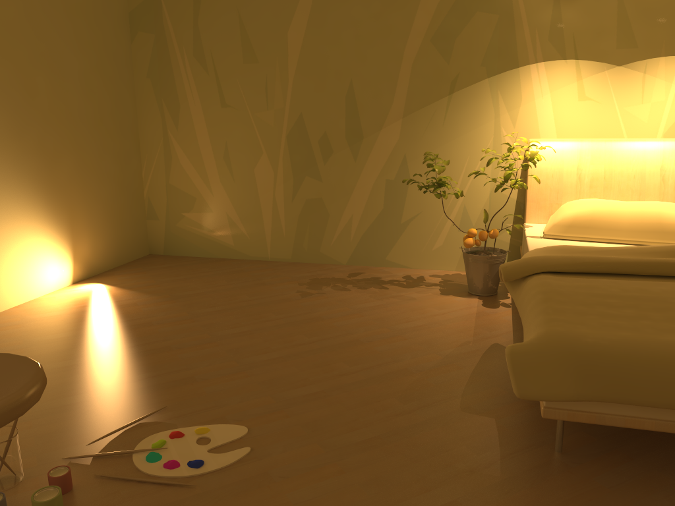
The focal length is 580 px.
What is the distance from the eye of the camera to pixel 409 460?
181cm

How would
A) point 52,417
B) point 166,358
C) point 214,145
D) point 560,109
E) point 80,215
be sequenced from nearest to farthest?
point 52,417 → point 166,358 → point 560,109 → point 80,215 → point 214,145

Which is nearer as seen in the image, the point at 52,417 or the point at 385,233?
the point at 52,417

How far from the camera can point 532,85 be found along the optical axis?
3.64 m

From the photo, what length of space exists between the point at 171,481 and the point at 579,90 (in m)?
3.18

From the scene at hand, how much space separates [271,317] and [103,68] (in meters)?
2.23

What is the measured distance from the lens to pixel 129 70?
429cm

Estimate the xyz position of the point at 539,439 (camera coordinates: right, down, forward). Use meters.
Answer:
(0.66, 0.61, 1.91)

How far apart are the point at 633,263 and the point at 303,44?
104 inches

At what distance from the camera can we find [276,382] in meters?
2.35

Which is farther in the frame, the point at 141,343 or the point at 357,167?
the point at 357,167

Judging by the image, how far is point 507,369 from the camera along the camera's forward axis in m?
2.44

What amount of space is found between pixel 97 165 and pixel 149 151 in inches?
20.7

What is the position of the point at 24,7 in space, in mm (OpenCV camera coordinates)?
(-1783, -1400, 3333)

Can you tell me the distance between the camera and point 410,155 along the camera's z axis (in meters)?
3.93

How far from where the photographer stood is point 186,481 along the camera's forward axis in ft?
5.63

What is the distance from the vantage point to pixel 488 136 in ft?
12.4

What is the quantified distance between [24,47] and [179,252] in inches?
70.2

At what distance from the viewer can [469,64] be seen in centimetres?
371

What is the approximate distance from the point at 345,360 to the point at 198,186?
2.35 m

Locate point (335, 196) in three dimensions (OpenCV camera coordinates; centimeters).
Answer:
(-2, -40, 413)

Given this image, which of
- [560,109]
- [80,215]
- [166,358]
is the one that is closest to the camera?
[166,358]

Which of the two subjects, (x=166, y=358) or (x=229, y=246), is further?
(x=229, y=246)
